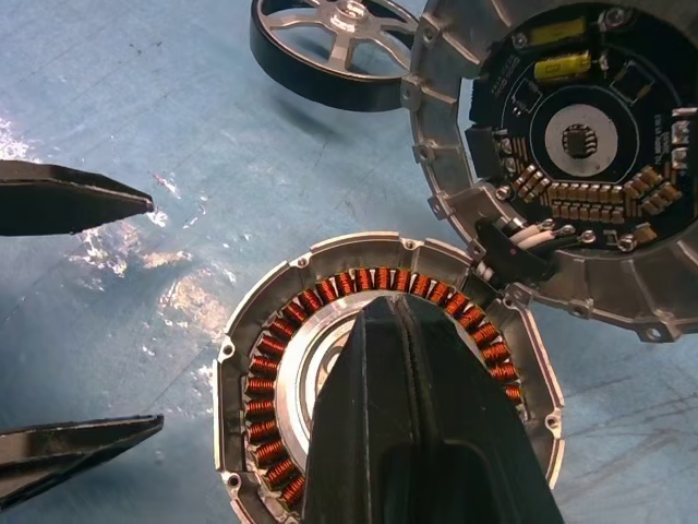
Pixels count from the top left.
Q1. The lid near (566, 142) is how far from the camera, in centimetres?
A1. 9.7 cm

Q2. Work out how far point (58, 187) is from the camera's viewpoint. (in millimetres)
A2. 131 mm

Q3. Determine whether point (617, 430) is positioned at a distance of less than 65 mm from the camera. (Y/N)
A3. N

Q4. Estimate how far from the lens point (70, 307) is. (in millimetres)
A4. 166 mm

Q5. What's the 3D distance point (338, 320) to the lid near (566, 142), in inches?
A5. 3.0 in

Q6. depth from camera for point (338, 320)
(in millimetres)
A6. 132 mm

